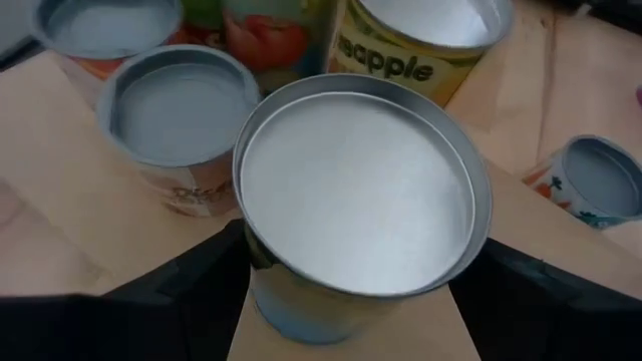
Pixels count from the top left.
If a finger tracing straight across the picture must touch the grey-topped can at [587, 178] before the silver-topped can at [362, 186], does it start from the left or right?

Right

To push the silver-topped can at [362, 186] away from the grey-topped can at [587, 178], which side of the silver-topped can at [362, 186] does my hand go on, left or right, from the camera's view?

Right

